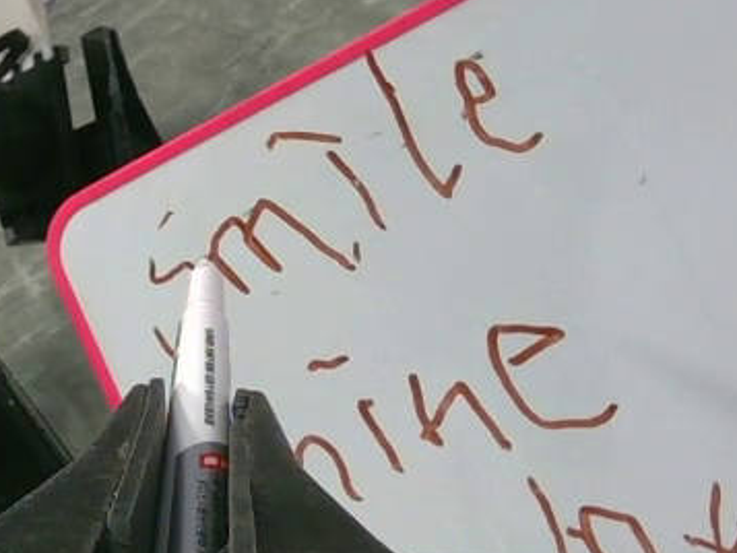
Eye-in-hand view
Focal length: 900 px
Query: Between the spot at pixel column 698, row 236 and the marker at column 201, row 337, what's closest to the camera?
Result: The marker at column 201, row 337
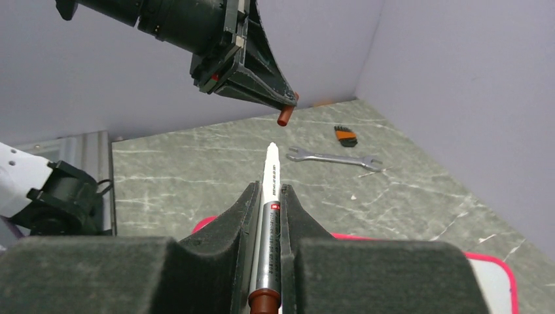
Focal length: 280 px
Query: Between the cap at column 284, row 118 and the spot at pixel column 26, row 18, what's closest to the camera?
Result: The cap at column 284, row 118
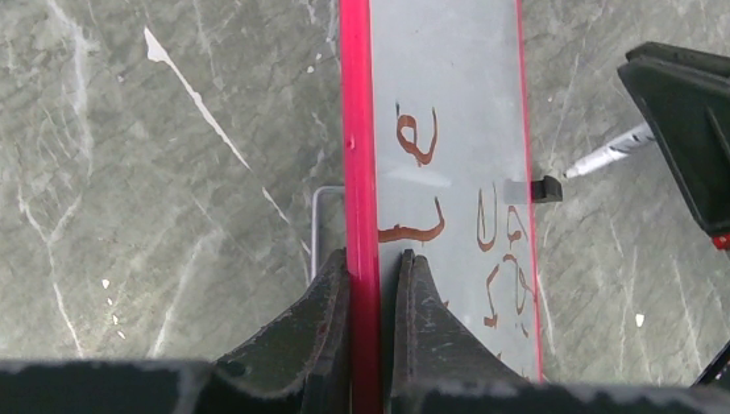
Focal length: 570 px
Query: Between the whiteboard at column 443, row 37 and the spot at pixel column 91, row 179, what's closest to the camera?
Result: The whiteboard at column 443, row 37
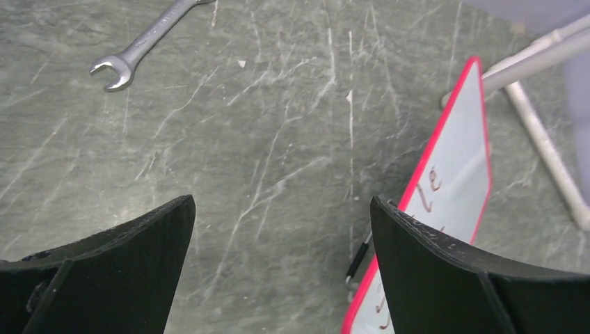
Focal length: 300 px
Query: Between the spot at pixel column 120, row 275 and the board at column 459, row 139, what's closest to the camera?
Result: The spot at pixel column 120, row 275
